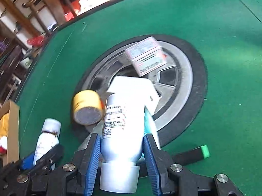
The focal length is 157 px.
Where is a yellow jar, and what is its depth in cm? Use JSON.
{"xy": [87, 106], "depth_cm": 21.3}
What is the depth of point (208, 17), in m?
0.245
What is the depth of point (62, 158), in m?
0.229
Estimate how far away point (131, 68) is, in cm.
26.3
